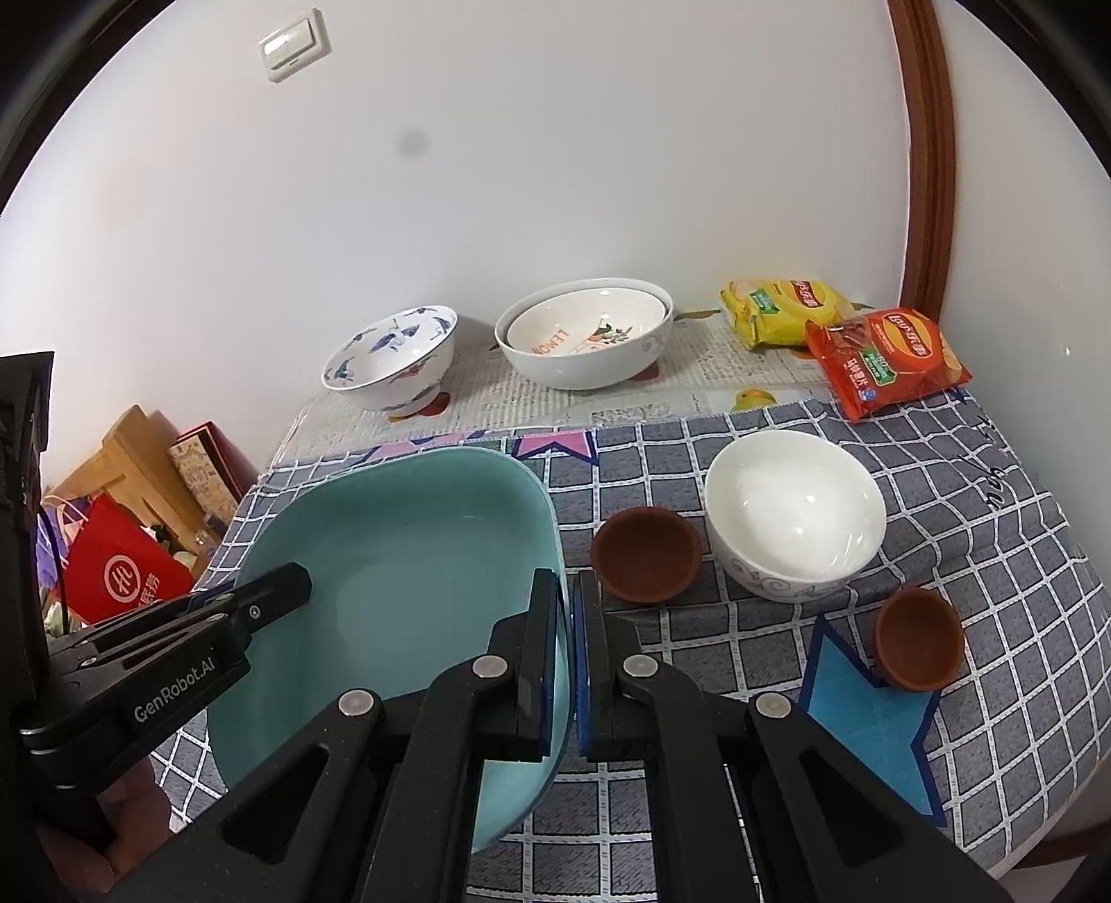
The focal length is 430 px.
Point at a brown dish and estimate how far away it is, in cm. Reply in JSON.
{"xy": [646, 553], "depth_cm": 28.1}
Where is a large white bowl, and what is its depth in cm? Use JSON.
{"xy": [573, 362], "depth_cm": 38.4}
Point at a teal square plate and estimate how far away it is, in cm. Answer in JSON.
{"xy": [418, 550], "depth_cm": 15.7}
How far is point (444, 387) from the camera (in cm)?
51.9
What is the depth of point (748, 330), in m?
0.425
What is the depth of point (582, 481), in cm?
35.9
